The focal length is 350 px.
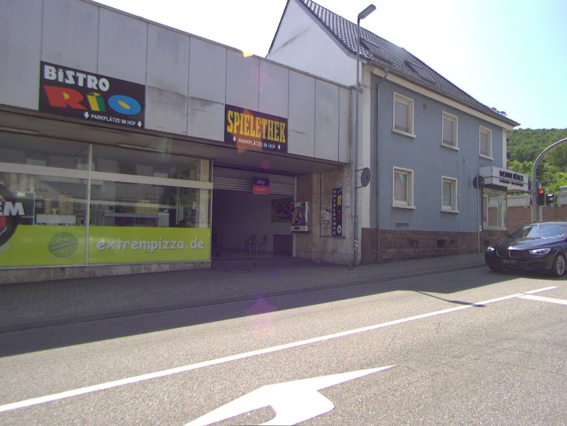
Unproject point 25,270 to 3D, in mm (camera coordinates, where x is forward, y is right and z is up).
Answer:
(7722, -5898, -1268)

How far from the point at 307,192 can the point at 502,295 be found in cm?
700

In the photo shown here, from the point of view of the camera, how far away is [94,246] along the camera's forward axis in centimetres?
855

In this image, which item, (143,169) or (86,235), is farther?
(143,169)

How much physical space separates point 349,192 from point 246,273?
459cm

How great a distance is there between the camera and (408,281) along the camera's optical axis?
30.5 feet

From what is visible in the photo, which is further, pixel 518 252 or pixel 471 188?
pixel 471 188

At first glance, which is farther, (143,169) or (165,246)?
(143,169)

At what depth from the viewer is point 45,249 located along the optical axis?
26.1 feet

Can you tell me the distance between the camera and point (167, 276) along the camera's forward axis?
342 inches

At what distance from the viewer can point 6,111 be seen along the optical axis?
23.2 feet

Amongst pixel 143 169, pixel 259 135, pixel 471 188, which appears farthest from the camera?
pixel 471 188

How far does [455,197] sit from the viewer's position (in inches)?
632

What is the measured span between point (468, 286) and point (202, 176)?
749 cm

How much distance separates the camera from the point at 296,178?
13.4m

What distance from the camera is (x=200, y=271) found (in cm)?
960

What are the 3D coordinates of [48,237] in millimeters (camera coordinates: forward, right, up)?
(7999, -5546, -562)

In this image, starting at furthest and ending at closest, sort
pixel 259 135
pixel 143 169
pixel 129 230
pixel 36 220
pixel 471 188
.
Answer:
pixel 471 188, pixel 143 169, pixel 259 135, pixel 129 230, pixel 36 220

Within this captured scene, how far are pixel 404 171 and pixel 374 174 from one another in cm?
214

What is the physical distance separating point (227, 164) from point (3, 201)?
6257 millimetres

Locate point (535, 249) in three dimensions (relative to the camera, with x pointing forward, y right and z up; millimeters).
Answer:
(10660, 7440, -1027)

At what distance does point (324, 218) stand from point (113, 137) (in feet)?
23.8

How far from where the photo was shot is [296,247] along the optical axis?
13196mm
